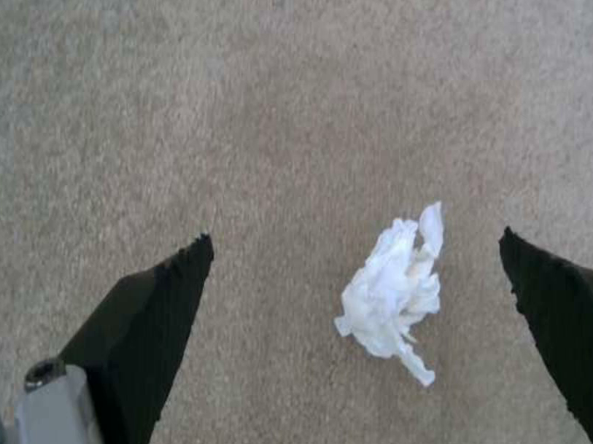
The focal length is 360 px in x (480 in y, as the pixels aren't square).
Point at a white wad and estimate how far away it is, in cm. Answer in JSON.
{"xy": [391, 294], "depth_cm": 18.9}
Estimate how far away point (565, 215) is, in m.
0.262
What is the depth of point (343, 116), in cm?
26.4
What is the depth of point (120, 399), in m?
0.072
